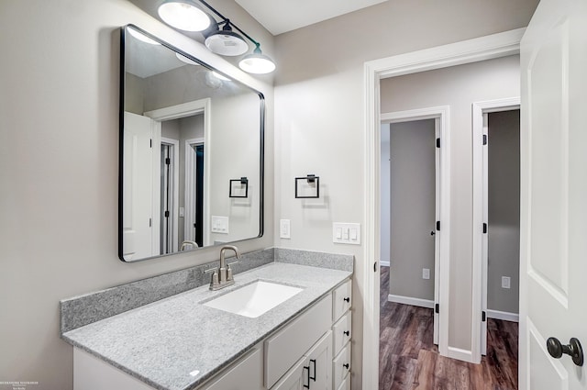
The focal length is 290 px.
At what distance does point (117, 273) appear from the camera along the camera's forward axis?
1.14m

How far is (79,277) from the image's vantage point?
1.03 meters

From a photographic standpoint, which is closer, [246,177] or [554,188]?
[554,188]

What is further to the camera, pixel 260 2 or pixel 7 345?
pixel 260 2

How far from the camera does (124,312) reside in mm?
1126

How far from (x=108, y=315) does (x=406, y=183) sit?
3286 millimetres

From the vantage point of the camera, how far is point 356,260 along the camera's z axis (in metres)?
1.77

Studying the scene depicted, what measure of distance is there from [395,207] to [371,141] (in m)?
2.15

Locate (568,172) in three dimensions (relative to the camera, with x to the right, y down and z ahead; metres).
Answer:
(0.80, -0.07, 0.84)

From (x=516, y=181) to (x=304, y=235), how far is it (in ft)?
8.49

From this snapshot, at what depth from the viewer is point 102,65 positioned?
110cm

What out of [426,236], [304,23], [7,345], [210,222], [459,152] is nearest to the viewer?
[7,345]

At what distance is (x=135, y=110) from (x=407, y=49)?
1.46 metres

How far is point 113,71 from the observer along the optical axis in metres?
1.13

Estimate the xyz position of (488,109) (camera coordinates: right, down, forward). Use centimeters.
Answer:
(157, -69, 234)

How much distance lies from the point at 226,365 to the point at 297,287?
699 millimetres

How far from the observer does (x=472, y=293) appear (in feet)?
7.64

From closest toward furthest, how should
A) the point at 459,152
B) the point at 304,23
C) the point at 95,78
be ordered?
the point at 95,78 < the point at 304,23 < the point at 459,152

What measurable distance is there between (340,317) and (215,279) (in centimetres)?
72

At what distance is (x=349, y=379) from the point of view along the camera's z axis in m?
1.75

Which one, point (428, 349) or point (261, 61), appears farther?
point (428, 349)

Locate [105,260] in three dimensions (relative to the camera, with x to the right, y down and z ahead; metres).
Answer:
(-0.72, 0.25, 1.10)

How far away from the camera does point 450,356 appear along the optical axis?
2.40m
